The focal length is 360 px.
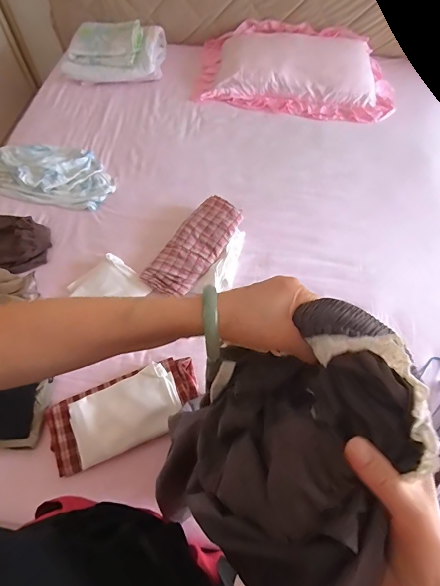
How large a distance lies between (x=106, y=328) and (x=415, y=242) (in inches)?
42.74

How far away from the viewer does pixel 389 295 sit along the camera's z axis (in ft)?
3.382

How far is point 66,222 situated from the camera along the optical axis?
3.883 ft

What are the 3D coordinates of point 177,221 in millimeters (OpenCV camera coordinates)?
(-139, -233, 1172)

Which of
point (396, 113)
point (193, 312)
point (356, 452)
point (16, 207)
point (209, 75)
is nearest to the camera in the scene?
point (356, 452)

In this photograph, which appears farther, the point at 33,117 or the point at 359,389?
the point at 33,117

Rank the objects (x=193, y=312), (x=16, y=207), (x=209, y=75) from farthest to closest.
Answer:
(x=209, y=75)
(x=16, y=207)
(x=193, y=312)

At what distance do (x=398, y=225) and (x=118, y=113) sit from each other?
3.781 feet

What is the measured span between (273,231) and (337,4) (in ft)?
3.639

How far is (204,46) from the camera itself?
166.6cm

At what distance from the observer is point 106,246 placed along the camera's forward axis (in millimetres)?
1114

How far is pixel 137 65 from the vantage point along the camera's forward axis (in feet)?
4.888

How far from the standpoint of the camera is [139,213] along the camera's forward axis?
1.189 metres

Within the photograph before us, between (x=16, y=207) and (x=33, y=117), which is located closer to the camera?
(x=16, y=207)

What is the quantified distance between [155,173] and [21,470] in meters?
0.980

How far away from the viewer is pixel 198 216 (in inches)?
44.09

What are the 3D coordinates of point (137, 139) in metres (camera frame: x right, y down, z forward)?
(-0.319, -0.594, 1.391)

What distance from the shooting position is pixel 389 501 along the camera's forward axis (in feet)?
0.754

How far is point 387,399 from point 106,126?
150.5 cm

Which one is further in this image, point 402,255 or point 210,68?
point 210,68

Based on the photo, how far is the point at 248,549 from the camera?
0.993 ft

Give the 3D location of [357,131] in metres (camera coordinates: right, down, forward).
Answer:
(0.535, -0.629, 1.396)

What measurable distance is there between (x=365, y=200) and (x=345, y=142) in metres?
0.293
